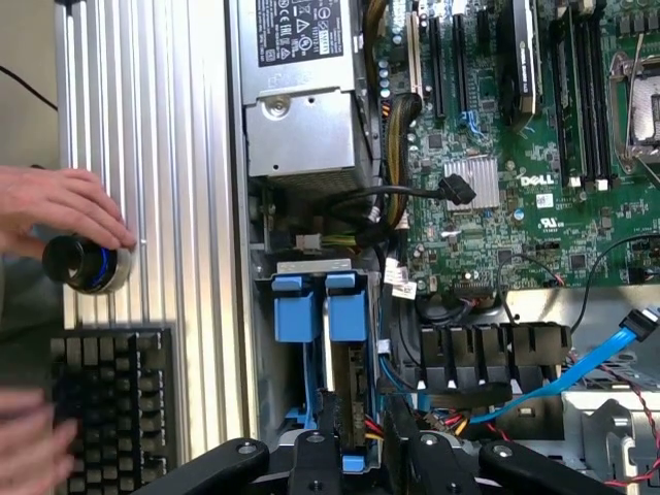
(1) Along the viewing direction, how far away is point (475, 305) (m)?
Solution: 0.35 m
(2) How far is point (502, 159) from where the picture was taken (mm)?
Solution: 354 mm
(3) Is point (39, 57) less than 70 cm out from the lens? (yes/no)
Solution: Yes
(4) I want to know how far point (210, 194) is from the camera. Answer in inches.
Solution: 17 in
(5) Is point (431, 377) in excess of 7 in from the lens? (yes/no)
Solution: Yes
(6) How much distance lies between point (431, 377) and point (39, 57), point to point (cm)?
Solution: 60 cm
